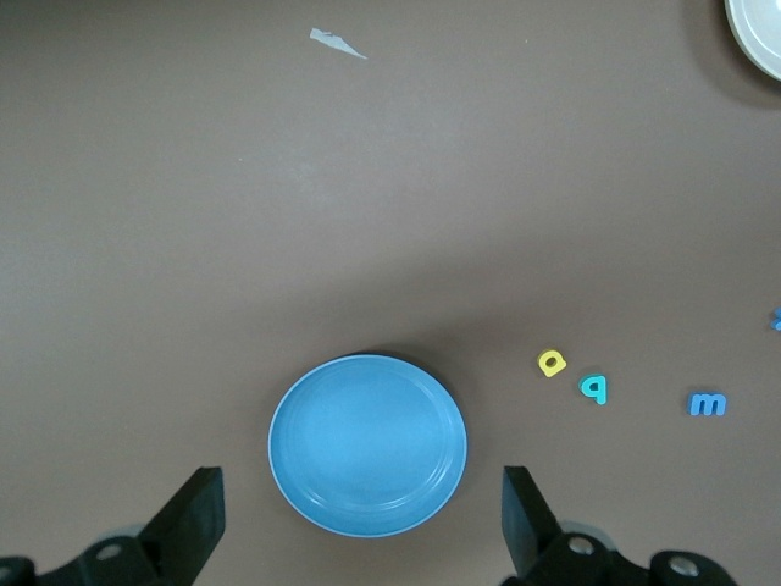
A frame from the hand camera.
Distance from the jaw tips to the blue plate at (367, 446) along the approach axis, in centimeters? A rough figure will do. 32 centimeters
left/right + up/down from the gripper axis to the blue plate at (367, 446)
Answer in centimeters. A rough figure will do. 2 centimeters to the left and 12 centimeters down
